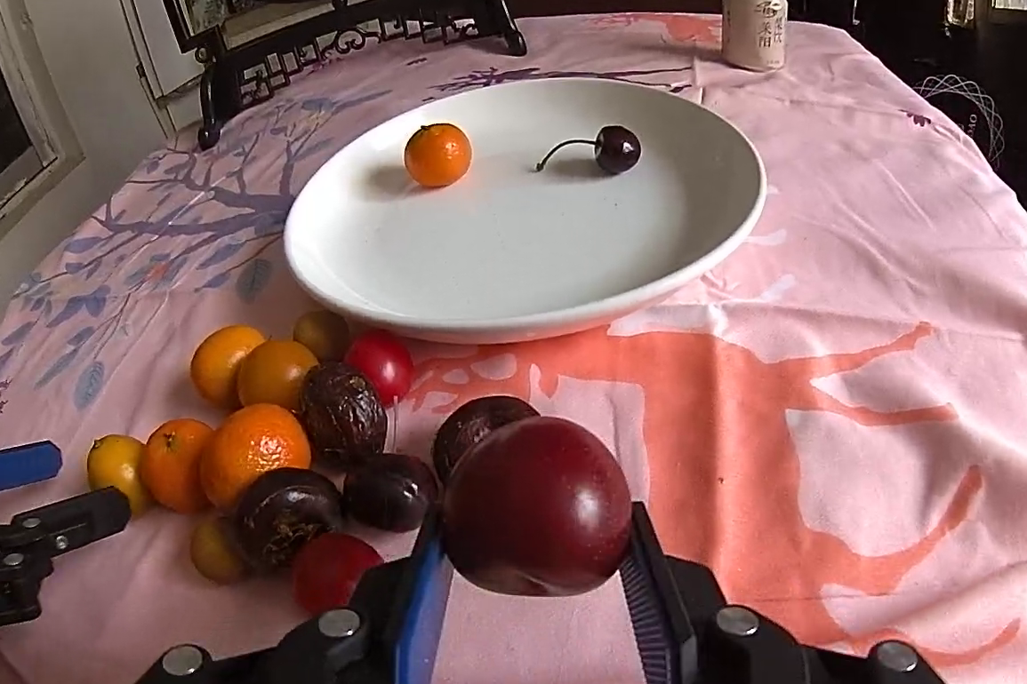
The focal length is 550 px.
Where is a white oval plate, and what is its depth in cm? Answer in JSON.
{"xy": [389, 282], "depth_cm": 25.9}
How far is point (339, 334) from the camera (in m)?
0.228
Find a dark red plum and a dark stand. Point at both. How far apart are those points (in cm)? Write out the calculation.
Dark red plum: at (540, 508), depth ≈ 9.8 cm
Dark stand: at (357, 27), depth ≈ 51.5 cm
Gap in the image plane ≈ 48.6 cm
Depth gap = 51.5 - 9.8 = 41.7 cm
Straight-line distance = √(gap in the image plane² + depth gap²) = √(48.6² + 41.7²) = 64.0 cm
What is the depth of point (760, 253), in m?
0.247
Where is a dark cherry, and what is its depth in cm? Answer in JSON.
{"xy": [617, 150], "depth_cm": 28.6}
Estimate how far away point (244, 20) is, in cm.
111.9
